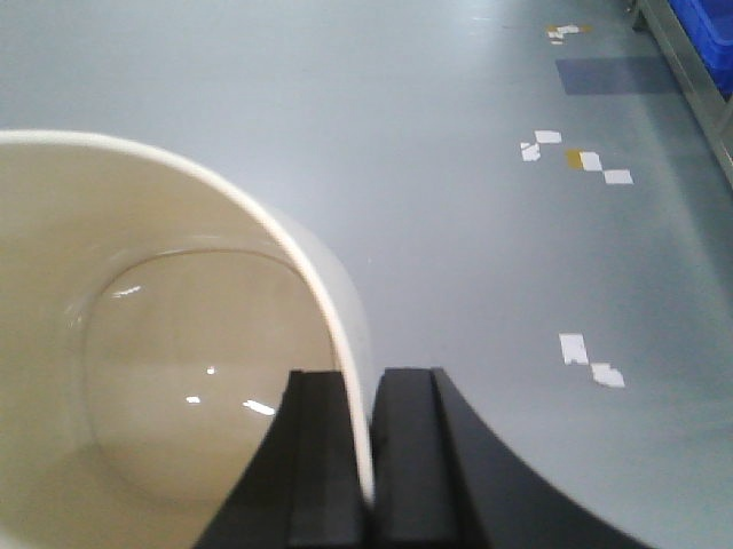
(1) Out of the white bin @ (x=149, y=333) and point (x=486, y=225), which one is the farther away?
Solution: point (x=486, y=225)
